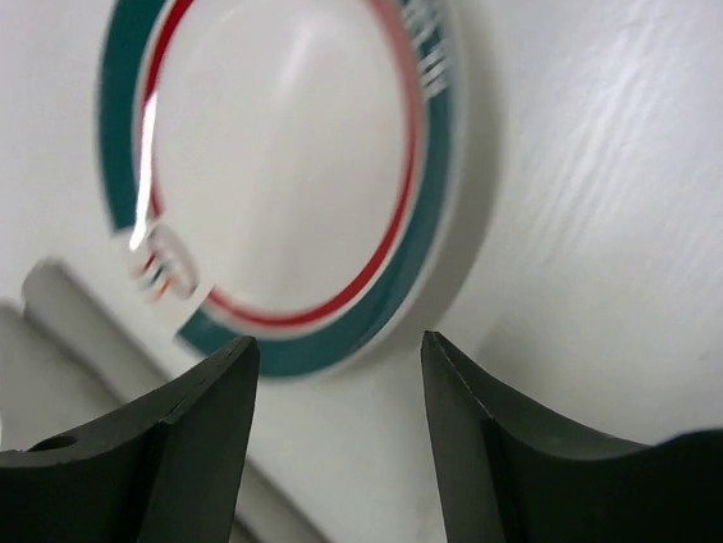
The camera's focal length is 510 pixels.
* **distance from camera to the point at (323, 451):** 224 mm
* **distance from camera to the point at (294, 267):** 217 mm
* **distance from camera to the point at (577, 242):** 153 mm
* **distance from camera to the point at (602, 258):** 150 mm
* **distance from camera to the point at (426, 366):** 145 mm
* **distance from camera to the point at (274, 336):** 227 mm
